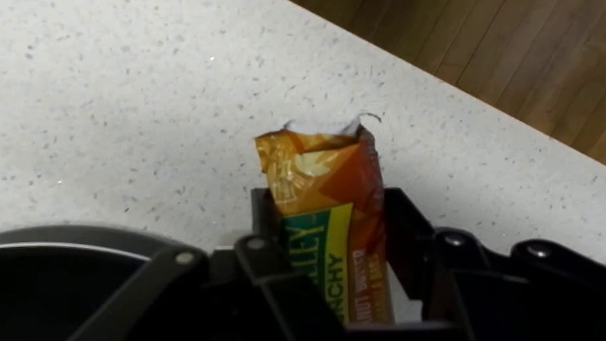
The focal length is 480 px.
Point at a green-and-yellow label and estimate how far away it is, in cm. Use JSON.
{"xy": [320, 246], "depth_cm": 15.4}
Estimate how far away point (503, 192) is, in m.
0.270
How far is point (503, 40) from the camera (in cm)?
112.6
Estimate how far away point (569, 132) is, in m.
1.196
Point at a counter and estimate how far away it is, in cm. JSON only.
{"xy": [79, 101], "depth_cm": 24.0}
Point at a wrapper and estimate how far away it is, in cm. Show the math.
Location: (335, 183)
Edge pixels: (288, 235), (383, 211)
Size in the image = √((383 - 288)² + (235 - 211)²) = 98 px
True size ≈ 3.3 cm
Distance = focal length × true size / size in the image = 480 × 3.3 / 98 = 16.2 cm
